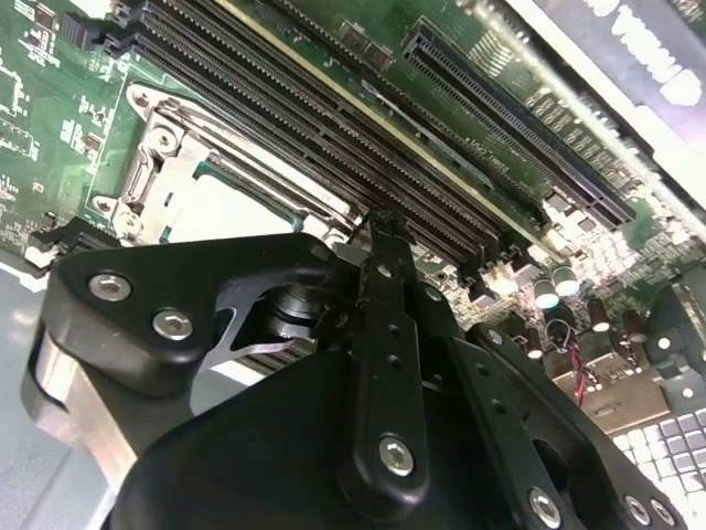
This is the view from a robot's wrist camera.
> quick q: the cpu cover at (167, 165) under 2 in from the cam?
Nope
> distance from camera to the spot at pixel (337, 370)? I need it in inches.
Its depth is about 3.2 in.
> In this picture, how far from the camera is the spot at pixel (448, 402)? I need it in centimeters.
The depth is 8.7 cm.
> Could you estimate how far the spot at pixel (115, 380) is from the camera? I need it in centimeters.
6.8 cm.
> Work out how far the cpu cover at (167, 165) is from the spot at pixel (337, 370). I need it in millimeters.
It's about 106 mm.
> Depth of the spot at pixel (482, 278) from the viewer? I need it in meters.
Somewhere near 0.157 m.
